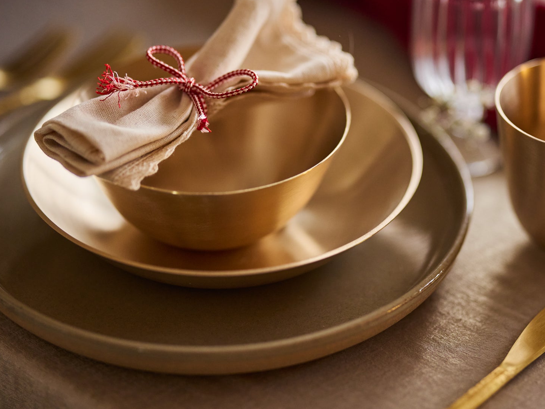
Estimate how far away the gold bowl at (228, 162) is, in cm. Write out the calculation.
Opposite edges: (135, 227), (346, 98)
Real span ≈ 13.0 cm
Span in pixels = √((346 − 135)² + (227 − 98)²) = 247 px
Focal length ≈ 1760 px
Depth = focal length × real span / span in pixels = 1760 × 13.0 / 247 = 92.6 cm
